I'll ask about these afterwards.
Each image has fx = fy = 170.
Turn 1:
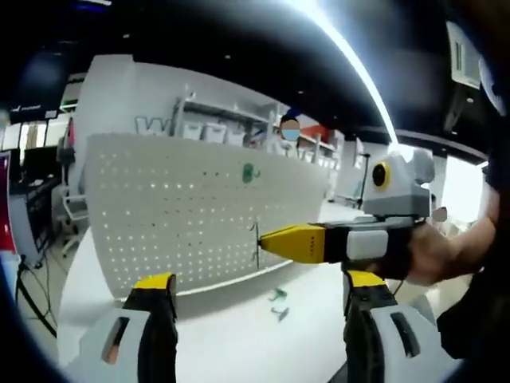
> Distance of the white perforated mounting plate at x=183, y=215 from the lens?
31.9 cm.
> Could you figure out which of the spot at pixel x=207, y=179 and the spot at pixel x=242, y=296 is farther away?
The spot at pixel x=242, y=296.
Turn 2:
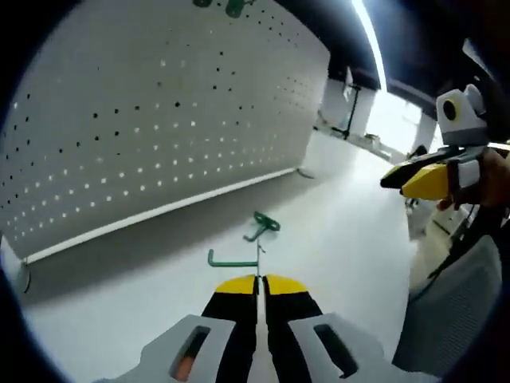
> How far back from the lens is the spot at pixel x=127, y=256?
15.1 cm.
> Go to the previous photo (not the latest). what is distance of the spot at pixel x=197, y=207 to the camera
33.4 cm.
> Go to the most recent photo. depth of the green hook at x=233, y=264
18.6 cm.
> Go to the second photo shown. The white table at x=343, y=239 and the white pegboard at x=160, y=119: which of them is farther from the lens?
The white table.
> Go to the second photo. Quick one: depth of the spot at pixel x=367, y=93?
370.6 cm.
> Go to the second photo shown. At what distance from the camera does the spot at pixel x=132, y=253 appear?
15.7 cm.
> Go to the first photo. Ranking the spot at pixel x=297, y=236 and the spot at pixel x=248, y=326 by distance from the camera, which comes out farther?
The spot at pixel x=248, y=326.
